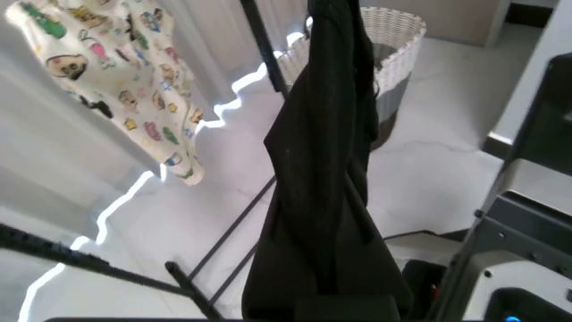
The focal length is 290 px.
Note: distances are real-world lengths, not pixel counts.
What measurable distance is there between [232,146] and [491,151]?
3.649ft

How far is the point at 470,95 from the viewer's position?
1270mm

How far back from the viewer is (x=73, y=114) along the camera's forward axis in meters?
1.016

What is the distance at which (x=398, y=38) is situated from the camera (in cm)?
105.2

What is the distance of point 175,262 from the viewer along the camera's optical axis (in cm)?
121.4

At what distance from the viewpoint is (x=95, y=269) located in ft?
2.295

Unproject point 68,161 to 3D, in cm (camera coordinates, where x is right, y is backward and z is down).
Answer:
(-80.2, -106.5, -0.3)

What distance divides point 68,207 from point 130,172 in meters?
0.264

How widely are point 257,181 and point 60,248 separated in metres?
0.797

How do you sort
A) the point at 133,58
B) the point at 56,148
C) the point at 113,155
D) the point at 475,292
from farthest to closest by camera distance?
the point at 113,155 → the point at 56,148 → the point at 133,58 → the point at 475,292

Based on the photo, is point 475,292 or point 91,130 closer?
point 475,292

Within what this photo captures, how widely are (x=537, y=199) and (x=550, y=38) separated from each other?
2.032 feet

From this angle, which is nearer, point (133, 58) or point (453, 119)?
point (133, 58)

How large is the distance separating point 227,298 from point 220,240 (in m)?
0.232

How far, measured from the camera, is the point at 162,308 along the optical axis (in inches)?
44.14

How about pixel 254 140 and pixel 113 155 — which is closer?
pixel 113 155

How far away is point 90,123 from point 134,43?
64.6 cm

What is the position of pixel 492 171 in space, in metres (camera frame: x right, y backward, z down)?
(0.771, -1.069, 0.034)

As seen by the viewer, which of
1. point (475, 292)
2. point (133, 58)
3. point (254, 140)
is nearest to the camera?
point (475, 292)

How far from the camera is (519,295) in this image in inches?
12.09

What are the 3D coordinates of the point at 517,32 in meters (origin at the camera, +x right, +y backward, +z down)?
(1.124, -1.396, -0.628)

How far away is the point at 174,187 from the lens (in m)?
1.422

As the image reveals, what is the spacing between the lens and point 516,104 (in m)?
0.893
